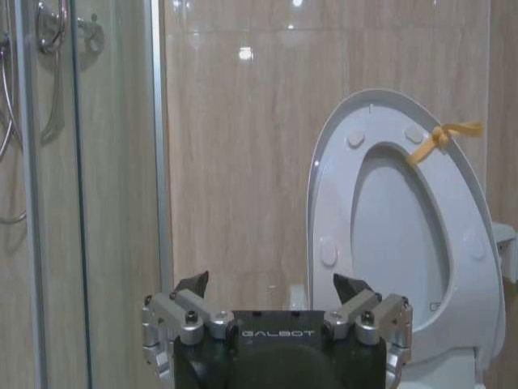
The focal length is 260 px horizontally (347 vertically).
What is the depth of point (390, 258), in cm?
58.7
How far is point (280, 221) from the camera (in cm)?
84.7
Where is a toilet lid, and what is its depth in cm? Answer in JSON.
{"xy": [392, 224], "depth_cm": 59.6}
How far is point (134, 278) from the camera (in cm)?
73.0
